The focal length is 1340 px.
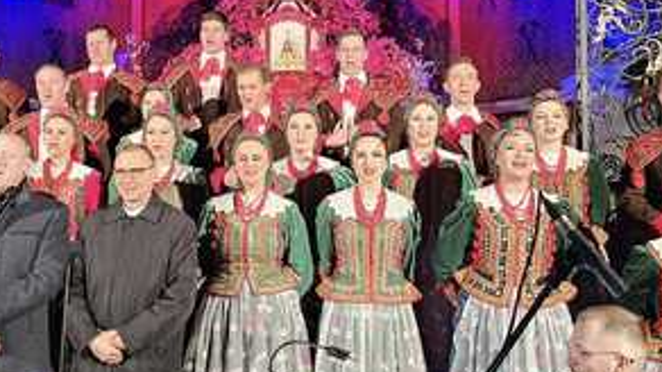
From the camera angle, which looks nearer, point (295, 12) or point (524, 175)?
point (524, 175)

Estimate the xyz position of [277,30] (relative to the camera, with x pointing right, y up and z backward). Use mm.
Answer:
(-553, 1610, -13808)

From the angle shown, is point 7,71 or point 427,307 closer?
point 427,307

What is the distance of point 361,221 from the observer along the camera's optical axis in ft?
20.1

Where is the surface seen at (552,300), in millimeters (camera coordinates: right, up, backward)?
(990, -512, -6122)

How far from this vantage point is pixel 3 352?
5268 mm

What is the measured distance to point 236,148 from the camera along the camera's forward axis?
20.5 feet

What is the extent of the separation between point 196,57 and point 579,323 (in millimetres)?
4990

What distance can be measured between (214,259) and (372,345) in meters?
0.83

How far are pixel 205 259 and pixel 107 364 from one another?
105 centimetres

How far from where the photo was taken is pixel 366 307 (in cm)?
609

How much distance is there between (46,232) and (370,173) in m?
1.60

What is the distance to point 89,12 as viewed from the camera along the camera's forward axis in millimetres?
15432

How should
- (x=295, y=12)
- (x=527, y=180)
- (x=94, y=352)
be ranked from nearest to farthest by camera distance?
1. (x=94, y=352)
2. (x=527, y=180)
3. (x=295, y=12)

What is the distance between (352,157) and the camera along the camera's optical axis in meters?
6.35

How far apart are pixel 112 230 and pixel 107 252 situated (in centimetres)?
10

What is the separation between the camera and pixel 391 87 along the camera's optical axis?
8289 millimetres

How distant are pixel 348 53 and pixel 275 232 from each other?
2.26 metres

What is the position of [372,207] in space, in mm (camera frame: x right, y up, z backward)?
(191, -98, -6186)

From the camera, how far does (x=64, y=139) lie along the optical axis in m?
6.80

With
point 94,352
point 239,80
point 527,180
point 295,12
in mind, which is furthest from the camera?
point 295,12

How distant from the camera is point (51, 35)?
1488 cm

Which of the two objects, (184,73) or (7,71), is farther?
(7,71)
